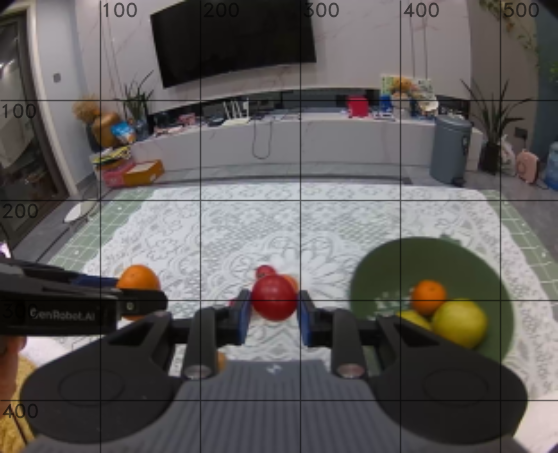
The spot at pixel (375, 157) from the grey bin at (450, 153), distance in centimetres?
about 53 centimeters

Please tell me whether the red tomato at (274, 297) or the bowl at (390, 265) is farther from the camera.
the bowl

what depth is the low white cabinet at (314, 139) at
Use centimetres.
about 167 centimeters

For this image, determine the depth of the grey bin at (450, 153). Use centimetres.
about 127 centimeters

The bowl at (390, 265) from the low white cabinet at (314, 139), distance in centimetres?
about 152 centimeters

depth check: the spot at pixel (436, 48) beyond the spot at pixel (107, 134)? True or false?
false

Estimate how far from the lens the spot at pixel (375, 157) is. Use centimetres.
about 164 centimeters

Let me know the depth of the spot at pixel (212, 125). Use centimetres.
about 182 centimeters

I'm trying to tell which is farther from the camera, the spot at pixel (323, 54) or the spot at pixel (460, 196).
the spot at pixel (323, 54)

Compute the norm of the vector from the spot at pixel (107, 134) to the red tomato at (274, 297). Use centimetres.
about 257 centimeters

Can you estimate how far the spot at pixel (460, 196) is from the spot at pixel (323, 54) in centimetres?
about 153 centimeters

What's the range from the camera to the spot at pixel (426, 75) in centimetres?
about 139 centimeters

